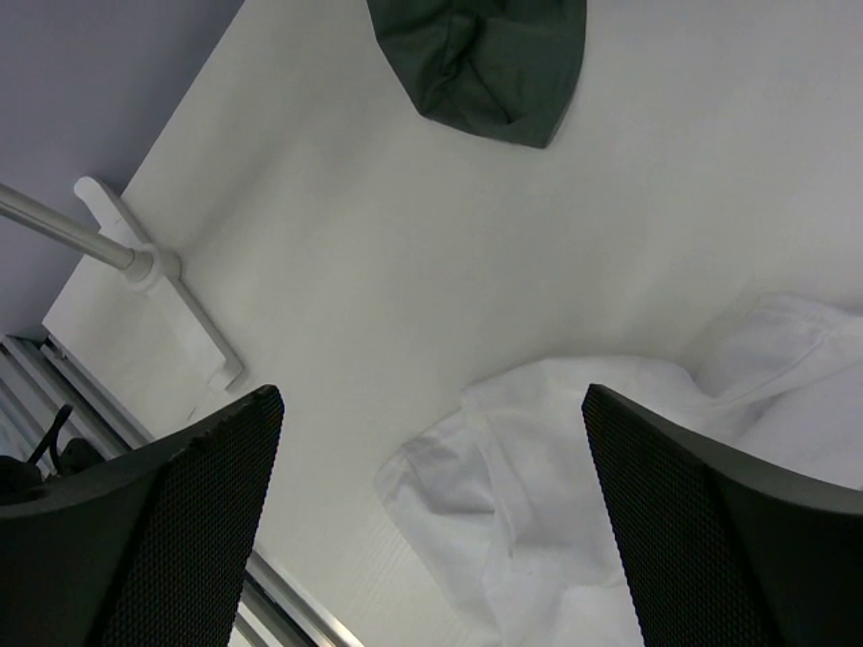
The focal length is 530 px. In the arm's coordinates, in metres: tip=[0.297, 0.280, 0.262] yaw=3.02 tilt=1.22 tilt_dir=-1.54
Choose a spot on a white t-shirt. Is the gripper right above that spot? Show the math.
White t-shirt: at (567, 458)
Where the gripper would land: (566, 460)
Error right in the picture: about 0.001 m
Error up in the picture: about 0.002 m
Picture right, in the arm's axes = (cos(yaw), sin(yaw)) = (cos(3.02), sin(3.02)) = (-0.993, 0.121)
Picture up, in the arm's axes = (-sin(yaw), cos(yaw)) = (-0.121, -0.993)
Move = error right * picture right + error up * picture up = 0.001 * (-0.993, 0.121) + 0.002 * (-0.121, -0.993) = (-0.001, -0.002) m
Goal = tip + move = (0.297, 0.280) + (-0.001, -0.002) = (0.296, 0.278) m
Length of the move = sqrt((-0.001)^2 + (-0.002)^2) = 0.002 m
Lined up (within 0.02 m)? 0.002 < 0.02, so yes
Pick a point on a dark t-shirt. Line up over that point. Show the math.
Dark t-shirt: at (486, 59)
Where the gripper would land: (566, 460)
Error right in the picture: about -0.040 m
Error up in the picture: about 0.351 m
Picture right, in the arm's axes = (cos(yaw), sin(yaw)) = (cos(3.02), sin(3.02)) = (-0.993, 0.121)
Picture up, in the arm's axes = (-sin(yaw), cos(yaw)) = (-0.121, -0.993)
Move = error right * picture right + error up * picture up = -0.040 * (-0.993, 0.121) + 0.351 * (-0.121, -0.993) = (-0.003, -0.353) m
Goal = tip + move = (0.297, 0.280) + (-0.003, -0.353) = (0.294, -0.073) m
Length of the move = sqrt((-0.003)^2 + (-0.353)^2) = 0.353 m
Lined up before moving (within 0.02 m)? 0.353 >= 0.02, so no
